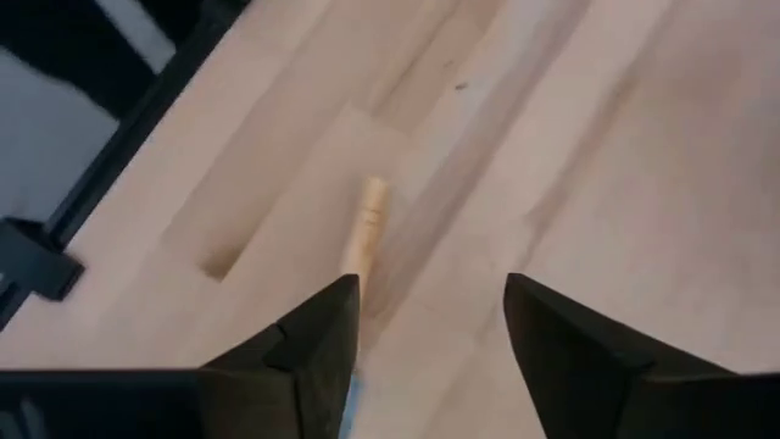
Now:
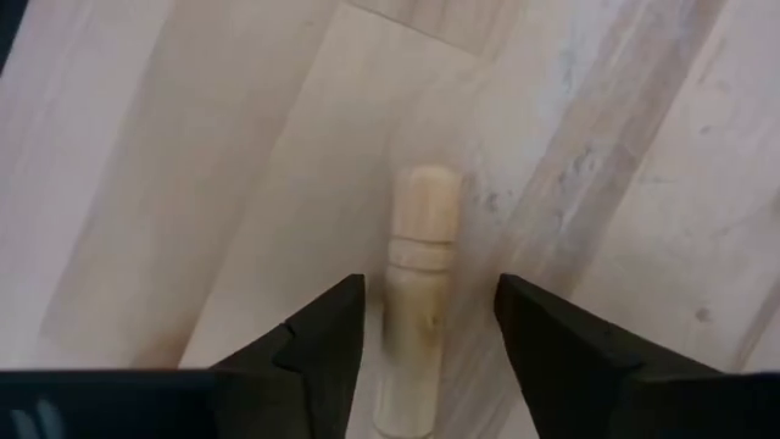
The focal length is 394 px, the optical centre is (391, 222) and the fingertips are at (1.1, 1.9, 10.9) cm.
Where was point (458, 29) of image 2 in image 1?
[400, 123]
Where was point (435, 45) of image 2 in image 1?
[388, 128]
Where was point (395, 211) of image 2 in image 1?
[359, 195]
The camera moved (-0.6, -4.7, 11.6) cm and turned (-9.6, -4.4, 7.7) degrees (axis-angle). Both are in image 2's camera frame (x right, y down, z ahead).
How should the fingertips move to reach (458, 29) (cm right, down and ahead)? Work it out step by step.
Same point in image 1: (400, 123)
Lens distortion: small
Without the rotation = (400, 123) rotated by (9.6, 4.4, -7.7) degrees = (413, 46)
Disparity in x = 413 - 458 = -45 px
Pixels from centre = 413 - 391 = 22 px
Depth = (focal length * move right - pixels from centre * move ahead) / disparity = (394 * (-0.6) - 22 * 11.6) / (-45) = (-236.4 - 255.2) / (-45) = -491.6 / (-45) = 10.9 cm
Right of the camera = (x - centre x) * depth / focal length = (458 - 391) * 10.9 / 394 = 1.9 cm
Down from the camera = (y - centre y) * depth / focal length = (29 - 222) * 10.9 / 394 = -5.3 cm
Offset = (right, down, depth) - fingertips = (1.9, -5.3, 10.9) - (1.1, 1.9, 10.9) = (0.8, -7.2, 0.0) cm
Between the fingers? no
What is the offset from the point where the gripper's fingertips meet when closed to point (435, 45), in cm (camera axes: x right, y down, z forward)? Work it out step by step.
Same point in image 1: (388, 128)
Lens distortion: small
Without the rotation = (388, 128) rotated by (9.6, 4.4, -7.7) degrees = (401, 54)
Disparity in x = 401 - 435 = -34 px
Pixels from centre = 401 - 391 = 10 px
Depth = (focal length * move right - pixels from centre * move ahead) / disparity = (394 * (-0.6) - 10 * 11.6) / (-34) = (-236.4 - 116) / (-34) = -352.4 / (-34) = 10.4 cm
Right of the camera = (x - centre x) * depth / focal length = (435 - 391) * 10.4 / 394 = 1.2 cm
Down from the camera = (y - centre y) * depth / focal length = (45 - 222) * 10.4 / 394 = -4.7 cm
Offset = (right, down, depth) - fingertips = (1.2, -4.7, 10.4) - (1.1, 1.9, 10.9) = (0.1, -6.6, -0.5) cm
Between the fingers? no
